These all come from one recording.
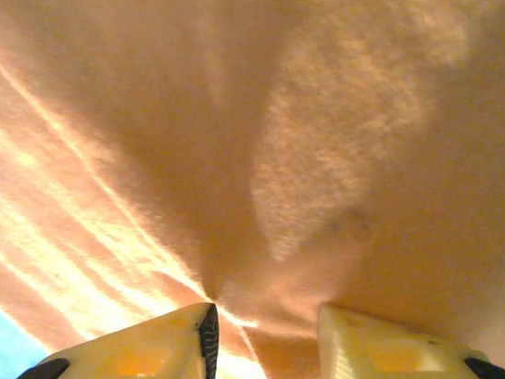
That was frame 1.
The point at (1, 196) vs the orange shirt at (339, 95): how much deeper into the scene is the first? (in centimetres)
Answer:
5.4
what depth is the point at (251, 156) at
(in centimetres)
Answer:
7.4
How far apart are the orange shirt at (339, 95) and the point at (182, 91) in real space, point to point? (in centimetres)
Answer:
3.0
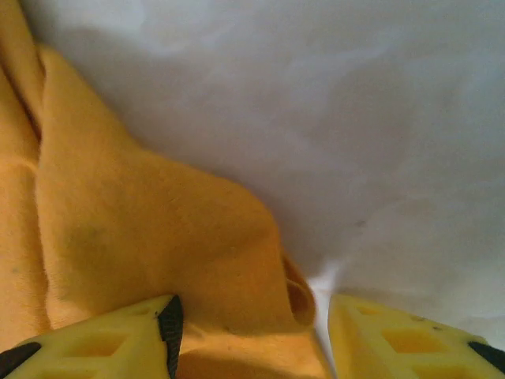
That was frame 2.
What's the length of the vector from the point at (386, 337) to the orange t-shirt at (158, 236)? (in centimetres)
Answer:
6.4
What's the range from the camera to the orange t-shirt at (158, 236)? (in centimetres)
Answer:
8.9
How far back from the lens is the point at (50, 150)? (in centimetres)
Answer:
8.3
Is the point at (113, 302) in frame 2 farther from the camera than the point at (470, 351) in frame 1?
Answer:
yes
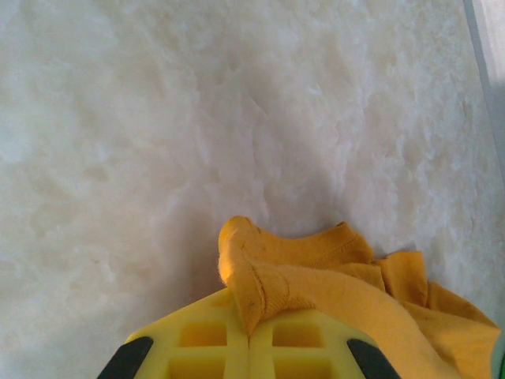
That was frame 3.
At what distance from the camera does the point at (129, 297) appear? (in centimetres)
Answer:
20.1
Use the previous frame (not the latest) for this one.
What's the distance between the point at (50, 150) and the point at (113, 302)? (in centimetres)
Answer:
4.6
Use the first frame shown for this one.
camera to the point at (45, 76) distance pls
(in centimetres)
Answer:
7.9
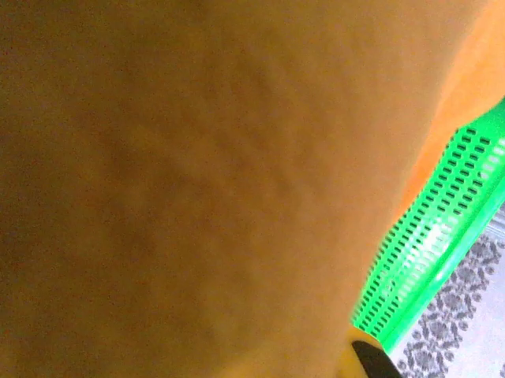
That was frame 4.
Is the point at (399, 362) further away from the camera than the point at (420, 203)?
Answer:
yes
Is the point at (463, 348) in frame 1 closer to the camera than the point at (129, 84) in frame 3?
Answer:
yes
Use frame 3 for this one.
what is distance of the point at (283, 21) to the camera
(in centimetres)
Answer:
25.7
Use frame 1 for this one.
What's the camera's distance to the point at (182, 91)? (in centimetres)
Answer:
7.0
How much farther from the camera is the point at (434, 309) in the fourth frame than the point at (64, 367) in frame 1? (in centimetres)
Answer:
50.2
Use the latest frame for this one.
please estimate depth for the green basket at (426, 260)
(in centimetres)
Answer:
27.1
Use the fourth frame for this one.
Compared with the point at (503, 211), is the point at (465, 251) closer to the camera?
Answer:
yes
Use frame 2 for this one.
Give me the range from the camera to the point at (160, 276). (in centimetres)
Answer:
9.1
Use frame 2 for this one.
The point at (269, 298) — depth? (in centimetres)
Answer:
8.9
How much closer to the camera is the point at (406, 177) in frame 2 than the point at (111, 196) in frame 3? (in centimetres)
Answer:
11.7
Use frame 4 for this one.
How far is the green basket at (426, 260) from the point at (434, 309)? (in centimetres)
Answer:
38.2
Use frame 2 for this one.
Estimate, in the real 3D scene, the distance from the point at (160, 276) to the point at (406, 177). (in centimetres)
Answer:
7.2
